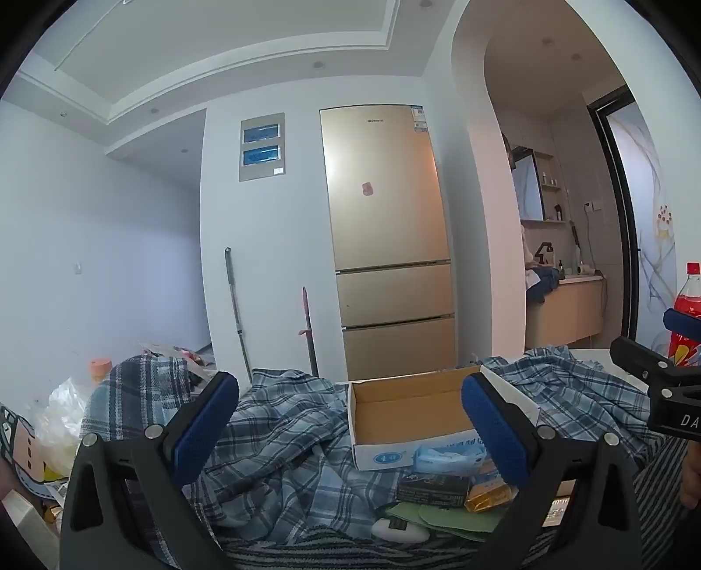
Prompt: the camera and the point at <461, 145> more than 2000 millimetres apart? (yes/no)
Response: No.

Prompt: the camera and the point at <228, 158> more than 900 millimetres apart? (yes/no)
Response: Yes.

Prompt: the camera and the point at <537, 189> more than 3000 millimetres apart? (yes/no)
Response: No.

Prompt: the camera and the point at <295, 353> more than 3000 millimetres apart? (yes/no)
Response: No.

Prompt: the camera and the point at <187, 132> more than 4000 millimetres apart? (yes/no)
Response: No.

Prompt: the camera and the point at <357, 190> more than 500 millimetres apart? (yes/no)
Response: Yes.

